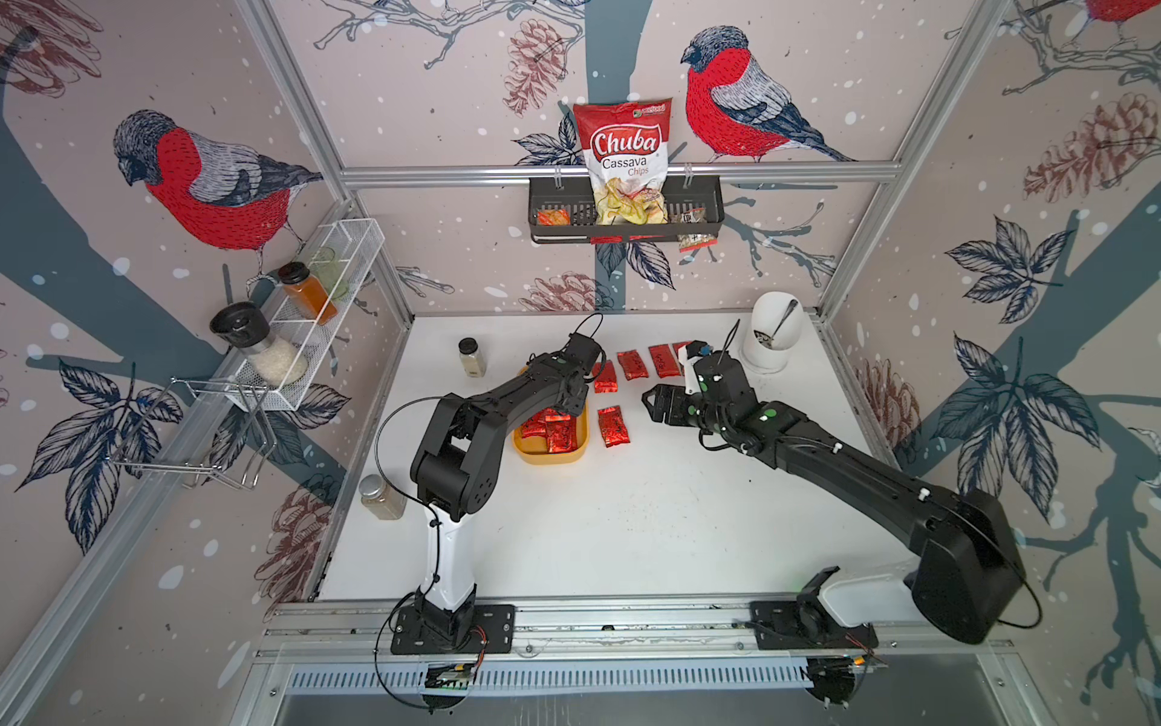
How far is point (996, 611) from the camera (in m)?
0.43
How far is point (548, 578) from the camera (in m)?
0.80
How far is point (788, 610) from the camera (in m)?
0.75
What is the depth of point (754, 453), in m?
0.59
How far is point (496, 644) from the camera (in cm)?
72.9
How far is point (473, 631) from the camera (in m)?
0.74
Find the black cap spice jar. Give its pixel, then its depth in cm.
(470, 354), 103.3 cm
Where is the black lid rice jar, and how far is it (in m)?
(277, 362), 0.661 m
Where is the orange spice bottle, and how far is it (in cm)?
(309, 297), 74.6 cm
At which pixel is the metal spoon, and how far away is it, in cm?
(767, 340), 110.2 cm
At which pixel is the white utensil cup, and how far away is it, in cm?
(775, 323), 104.2 cm
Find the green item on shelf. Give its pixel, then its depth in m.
(330, 272), 0.768 m
